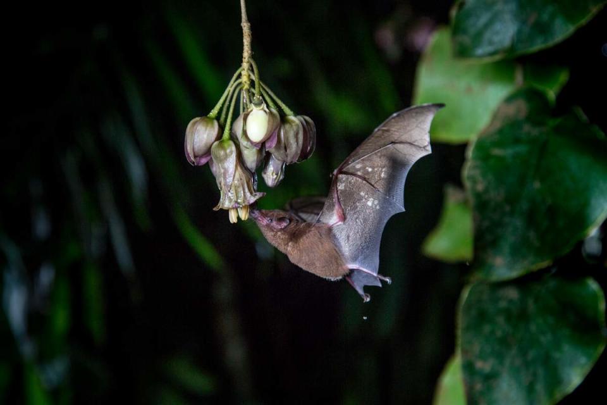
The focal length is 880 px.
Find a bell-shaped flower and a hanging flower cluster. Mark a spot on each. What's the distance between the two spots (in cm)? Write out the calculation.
Bell-shaped flower: at (232, 177), depth ≈ 46.1 cm
Hanging flower cluster: at (248, 140), depth ≈ 46.7 cm
Offset across the image ≈ 2.1 cm
Depth offset = 46.7 - 46.1 = 0.6 cm
Distance = √(offset across the image² + depth offset²) = √(2.1² + 0.6²) = 2.2 cm
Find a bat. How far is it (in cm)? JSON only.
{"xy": [353, 204], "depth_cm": 50.7}
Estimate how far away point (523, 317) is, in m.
0.611
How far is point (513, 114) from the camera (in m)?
0.620
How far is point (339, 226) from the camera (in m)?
0.490
